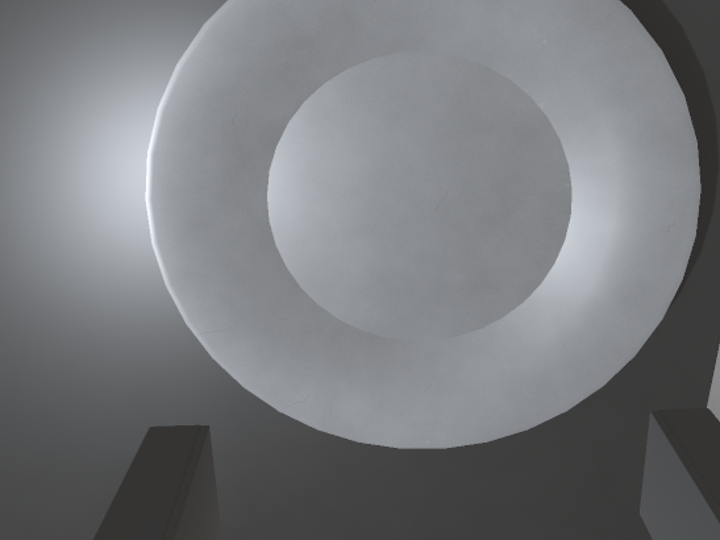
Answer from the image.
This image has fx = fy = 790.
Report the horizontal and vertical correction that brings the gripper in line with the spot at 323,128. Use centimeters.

3.0 centimeters to the left, 1.4 centimeters up

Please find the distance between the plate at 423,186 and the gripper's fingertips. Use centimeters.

22.2 centimeters

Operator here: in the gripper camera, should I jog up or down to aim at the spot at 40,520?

Down

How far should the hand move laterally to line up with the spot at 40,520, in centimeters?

19.5 centimeters to the left

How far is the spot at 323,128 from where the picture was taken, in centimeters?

35.2 centimeters

